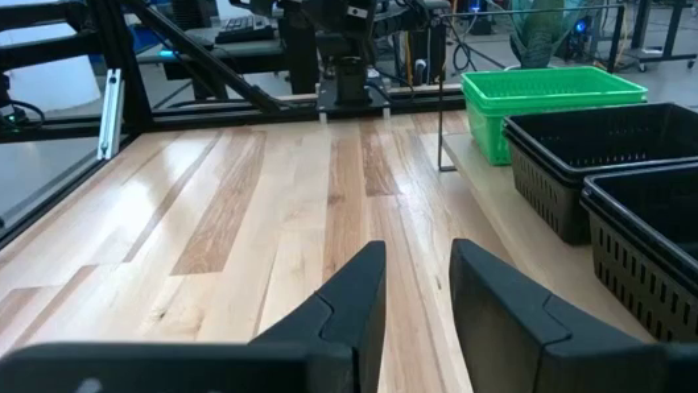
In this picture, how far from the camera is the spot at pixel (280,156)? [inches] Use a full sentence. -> The spot at pixel (280,156) is at a depth of 23.1 inches.
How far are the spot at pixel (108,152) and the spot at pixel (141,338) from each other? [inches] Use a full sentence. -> The vector from the spot at pixel (108,152) to the spot at pixel (141,338) has a length of 16.4 inches.
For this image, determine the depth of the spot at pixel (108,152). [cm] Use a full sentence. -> Looking through the camera, the spot at pixel (108,152) is about 64.3 centimeters away.
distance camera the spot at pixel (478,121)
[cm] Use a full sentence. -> Measured from the camera, the spot at pixel (478,121) is 42.5 centimeters away.
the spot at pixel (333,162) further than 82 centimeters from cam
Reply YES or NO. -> NO
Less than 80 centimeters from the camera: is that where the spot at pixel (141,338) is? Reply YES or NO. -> YES
